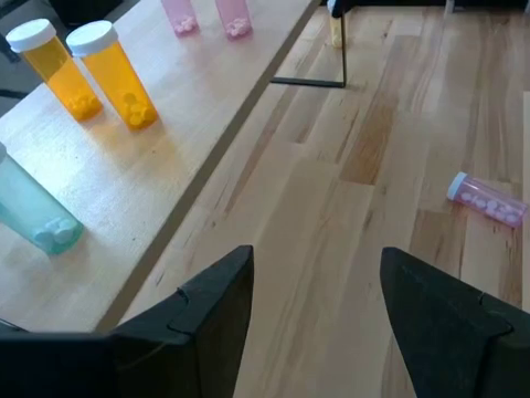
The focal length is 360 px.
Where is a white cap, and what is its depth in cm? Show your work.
Position in the image: (94, 37)
Opposite edges: (69, 49), (113, 27)
Span in pixels = sqrt((113 - 69)^2 + (49 - 27)^2) = 49 px
Actual span: about 2.6 cm
Depth = focal length * actual span / span in pixels = 360 * 2.6 / 49 = 19.1 cm
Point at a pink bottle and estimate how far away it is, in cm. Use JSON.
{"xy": [469, 192], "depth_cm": 32.1}
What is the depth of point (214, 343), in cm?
6.5
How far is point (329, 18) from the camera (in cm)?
58.8
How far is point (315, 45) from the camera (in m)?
0.542
